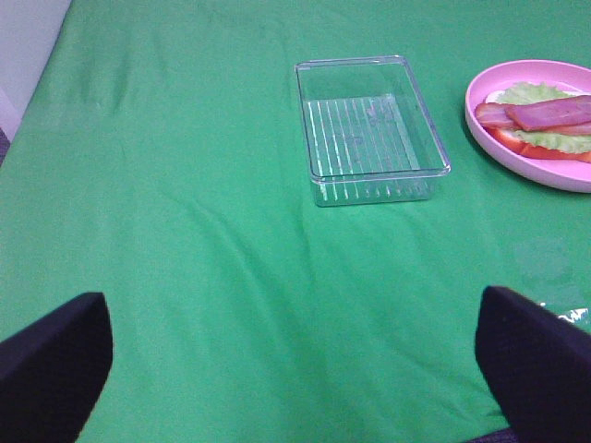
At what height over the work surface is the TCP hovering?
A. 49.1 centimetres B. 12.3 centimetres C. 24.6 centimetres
C. 24.6 centimetres
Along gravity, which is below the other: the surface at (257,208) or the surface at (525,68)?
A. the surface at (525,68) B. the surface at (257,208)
B. the surface at (257,208)
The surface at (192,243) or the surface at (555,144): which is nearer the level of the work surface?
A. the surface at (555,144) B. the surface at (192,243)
B. the surface at (192,243)
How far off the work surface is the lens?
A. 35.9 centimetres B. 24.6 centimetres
A. 35.9 centimetres
